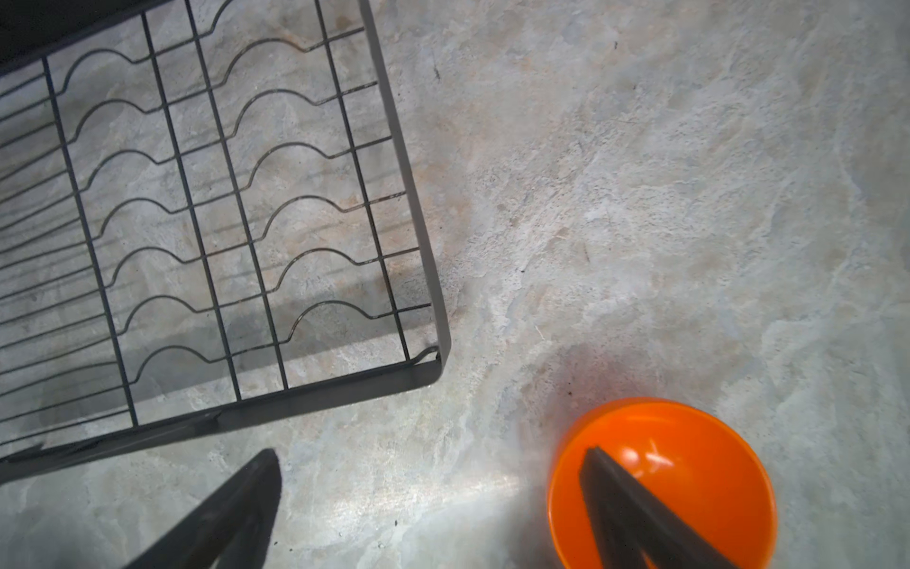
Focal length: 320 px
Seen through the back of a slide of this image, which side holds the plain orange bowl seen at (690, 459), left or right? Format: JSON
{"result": "left"}

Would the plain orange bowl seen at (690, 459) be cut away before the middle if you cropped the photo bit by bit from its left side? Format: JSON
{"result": "no"}

